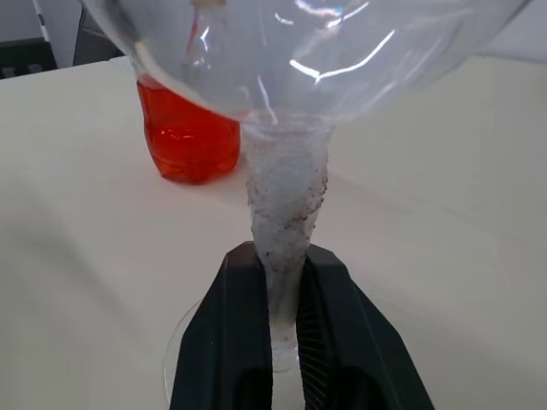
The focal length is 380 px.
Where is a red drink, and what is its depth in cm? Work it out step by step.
Location: (194, 143)
Edge pixels: (144, 120), (233, 166)
Size in pixels = √((233 − 144)² + (166 − 120)²) = 100 px
Real size ≈ 6.7 cm
Distance = focal length × real size ÷ size in pixels = 380 × 6.7 ÷ 100 = 25.5 cm
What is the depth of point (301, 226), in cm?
7.3
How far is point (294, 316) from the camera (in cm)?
8.5
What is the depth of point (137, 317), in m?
0.177
